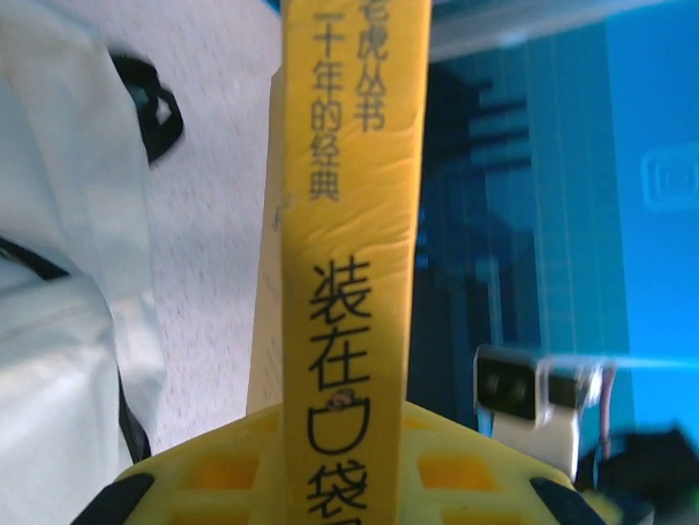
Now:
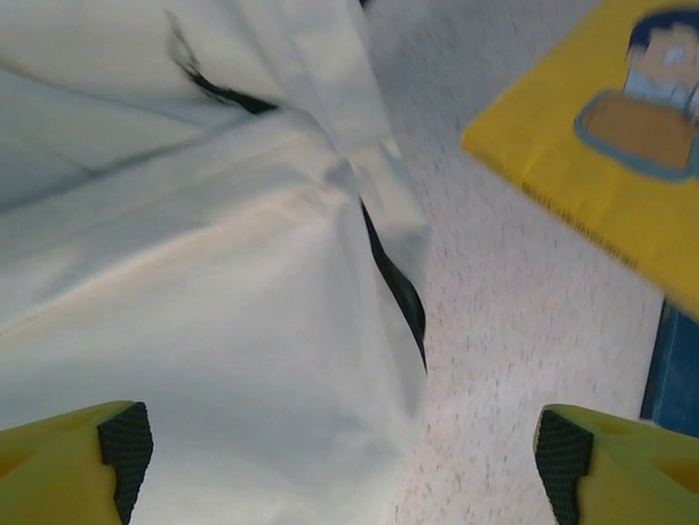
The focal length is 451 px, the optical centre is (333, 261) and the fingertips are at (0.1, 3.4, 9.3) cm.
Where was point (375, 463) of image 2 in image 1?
out of view
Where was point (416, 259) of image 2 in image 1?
[151, 402]
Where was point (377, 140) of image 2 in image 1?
[137, 291]
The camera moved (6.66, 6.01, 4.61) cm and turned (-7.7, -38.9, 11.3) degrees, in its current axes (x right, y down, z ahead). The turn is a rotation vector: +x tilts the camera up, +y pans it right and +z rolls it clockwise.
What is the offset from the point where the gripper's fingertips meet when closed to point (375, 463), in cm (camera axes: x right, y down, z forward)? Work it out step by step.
Match in image 1: out of view, so can't triangulate
Depth: about 22.0 cm
Right of the camera = (x - centre x) * depth / focal length = (375 - 333) * 22.0 / 451 = 2.0 cm
Down from the camera = (y - centre y) * depth / focal length = (463 - 261) * 22.0 / 451 = 9.9 cm
Offset = (right, down, depth) - fingertips = (2.0, 9.9, 22.0) - (0.1, 3.4, 9.3) = (1.9, 6.5, 12.7) cm
Between the fingers? no
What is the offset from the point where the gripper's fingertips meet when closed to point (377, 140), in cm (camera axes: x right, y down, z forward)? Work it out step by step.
Match in image 1: (137, 291)
Lens distortion: small
Corrected for the turn = (137, 291) rotated by (7.7, 38.9, -11.3) degrees = (459, 234)
Parallax in y = 234 - 140 = 94 px
Pixels from centre = 234 - 261 = -27 px
Depth = (focal length * move down - pixels from centre * move ahead) / parallax = (451 * 6.01 - (-27) * 4.61) / 94 = (2710.51 - (-124.47)) / 94 = 2834.98 / 94 = 30.2 cm
Right of the camera = (x - centre x) * depth / focal length = (377 - 333) * 30.2 / 451 = 2.9 cm
Down from the camera = (y - centre y) * depth / focal length = (140 - 261) * 30.2 / 451 = -8.1 cm
Offset = (right, down, depth) - fingertips = (2.9, -8.1, 30.2) - (0.1, 3.4, 9.3) = (2.8, -11.5, 20.9) cm
Between the fingers? no
